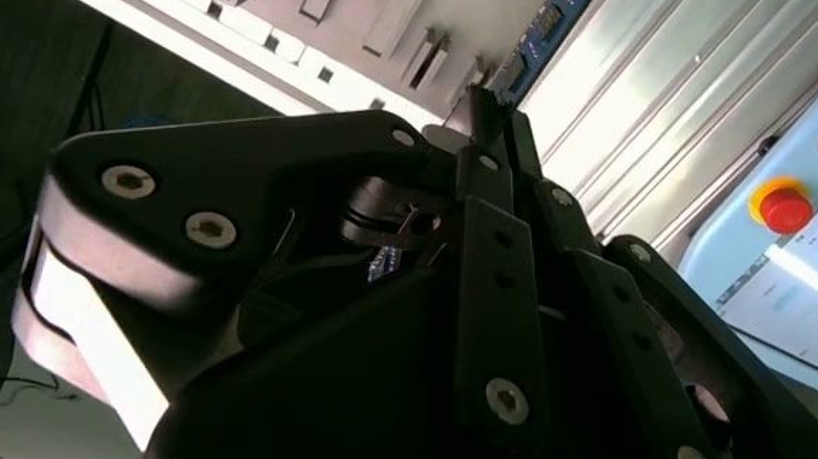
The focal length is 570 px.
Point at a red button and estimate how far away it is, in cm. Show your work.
Position in the image: (785, 209)
Edge pixels: (776, 191), (796, 230)
Apparent size = sqrt((796 - 776)**2 + (230 - 191)**2) = 44 px
True size ~ 2.9 cm
Depth = focal length * true size / apparent size = 570 * 2.9 / 44 = 37.6 cm
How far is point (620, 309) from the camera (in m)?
0.093
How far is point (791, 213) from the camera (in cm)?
35.8
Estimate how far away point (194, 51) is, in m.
0.371
